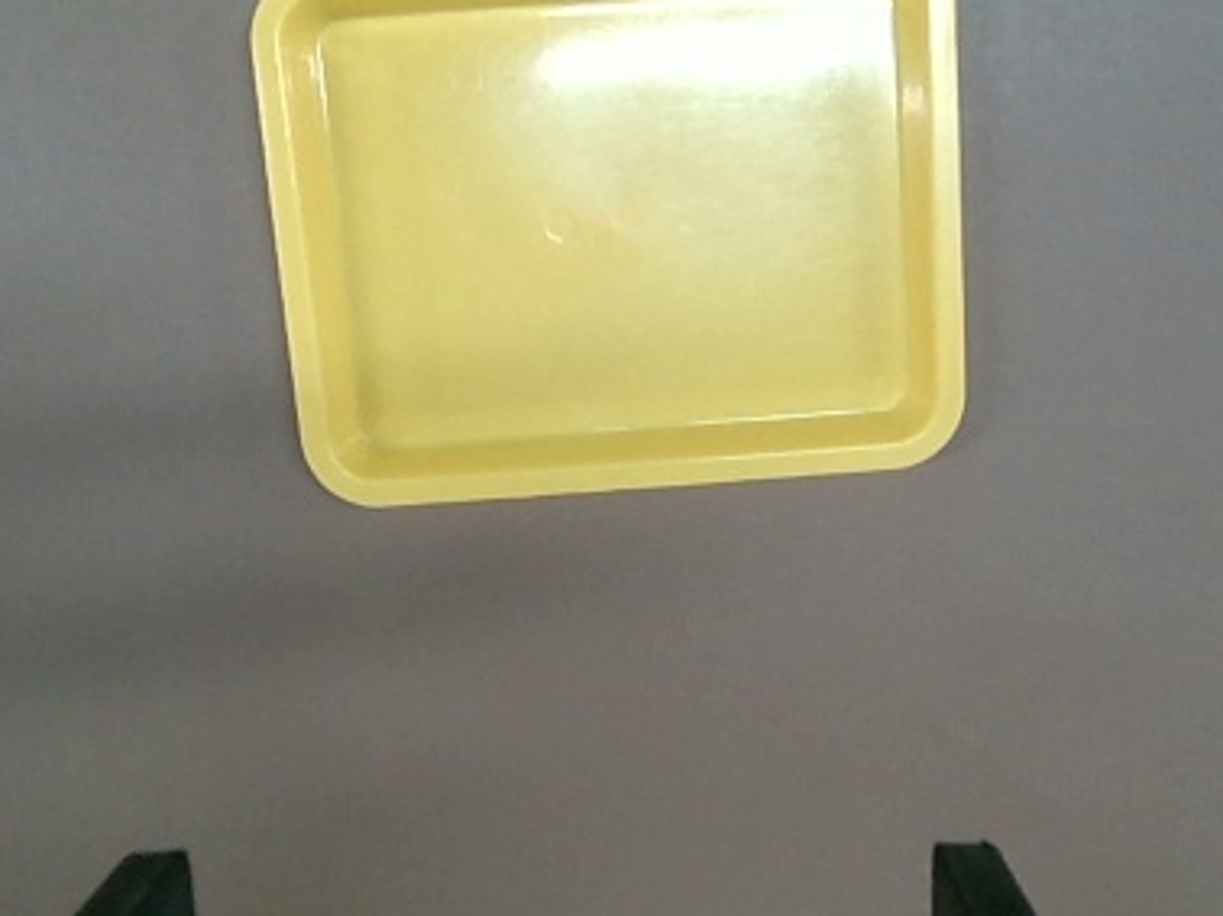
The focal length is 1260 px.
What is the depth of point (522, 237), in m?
0.634
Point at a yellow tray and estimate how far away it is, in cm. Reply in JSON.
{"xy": [616, 195], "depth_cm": 62.9}
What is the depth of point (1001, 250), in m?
0.632
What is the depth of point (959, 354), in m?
0.619
